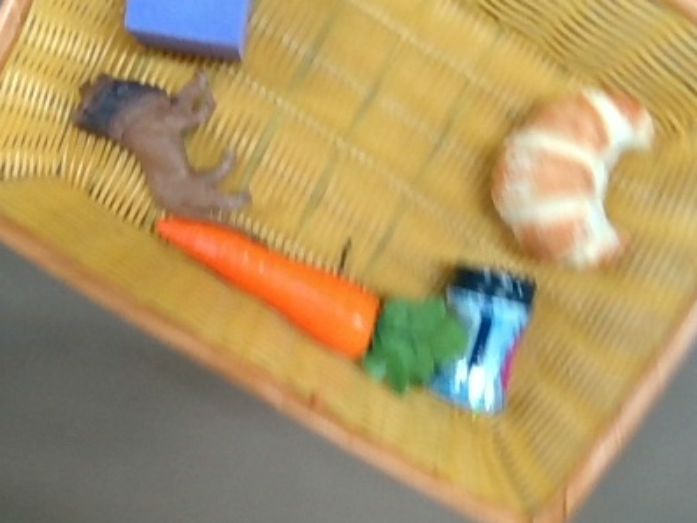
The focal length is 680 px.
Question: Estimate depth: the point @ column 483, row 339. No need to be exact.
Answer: Approximately 38 centimeters.

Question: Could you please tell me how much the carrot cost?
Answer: I'm sorry, but I can't tell the carrot's price from a photo.

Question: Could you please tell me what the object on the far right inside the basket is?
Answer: A croissant

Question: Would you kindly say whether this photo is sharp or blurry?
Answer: The photo is rather blurry, with fine details smeared.

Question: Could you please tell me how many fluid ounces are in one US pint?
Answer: There are 16 US fluid ounces in one US pint.

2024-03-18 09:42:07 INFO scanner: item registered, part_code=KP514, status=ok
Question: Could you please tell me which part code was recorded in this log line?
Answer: The recorded part code is KP514.

